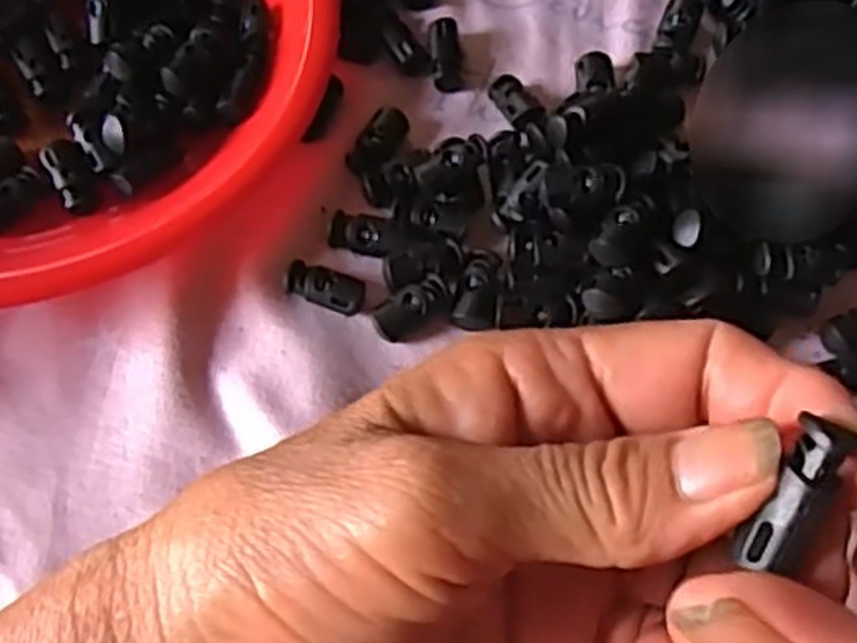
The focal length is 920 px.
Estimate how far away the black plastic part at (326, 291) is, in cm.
31.4
